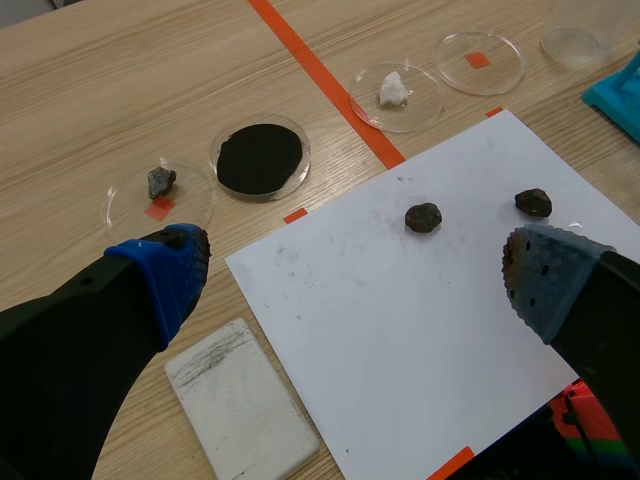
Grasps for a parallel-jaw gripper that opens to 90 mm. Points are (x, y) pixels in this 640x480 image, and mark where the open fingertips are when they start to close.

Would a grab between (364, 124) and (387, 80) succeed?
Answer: No

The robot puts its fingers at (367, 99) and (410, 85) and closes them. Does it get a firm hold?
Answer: Yes

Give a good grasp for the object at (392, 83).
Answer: [[369, 91], [418, 98]]

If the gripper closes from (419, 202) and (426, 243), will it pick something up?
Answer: Yes

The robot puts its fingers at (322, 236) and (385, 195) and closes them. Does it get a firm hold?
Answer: No

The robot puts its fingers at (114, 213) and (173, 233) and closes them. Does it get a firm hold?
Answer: No

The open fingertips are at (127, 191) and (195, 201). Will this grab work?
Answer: Yes

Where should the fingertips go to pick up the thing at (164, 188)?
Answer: [[145, 182], [183, 194]]

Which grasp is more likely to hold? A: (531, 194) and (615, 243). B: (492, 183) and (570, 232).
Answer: B

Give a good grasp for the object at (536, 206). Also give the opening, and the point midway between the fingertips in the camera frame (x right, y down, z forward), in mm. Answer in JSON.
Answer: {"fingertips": [[494, 182], [570, 230]], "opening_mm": 70, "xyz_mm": [171, -34, 322]}

